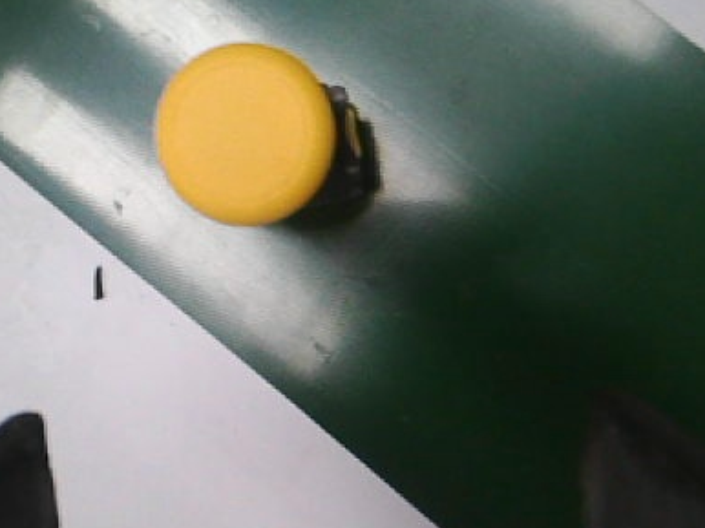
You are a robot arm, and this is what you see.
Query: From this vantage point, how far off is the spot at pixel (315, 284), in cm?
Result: 25.6
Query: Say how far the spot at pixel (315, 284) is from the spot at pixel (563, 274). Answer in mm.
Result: 69
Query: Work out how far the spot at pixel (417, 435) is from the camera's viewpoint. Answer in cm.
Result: 25.5
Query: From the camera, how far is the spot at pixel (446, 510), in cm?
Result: 25.5
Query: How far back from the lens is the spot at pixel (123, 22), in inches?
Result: 10.2
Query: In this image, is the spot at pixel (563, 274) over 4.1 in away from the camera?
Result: Yes.
